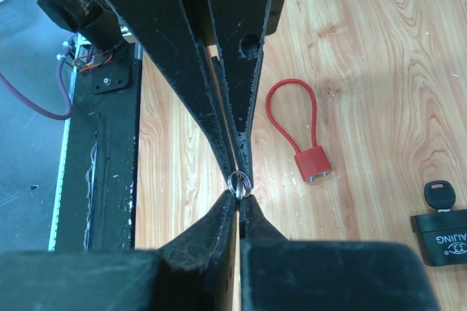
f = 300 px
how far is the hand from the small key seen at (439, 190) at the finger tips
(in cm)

Estimated at 23.6 centimetres.

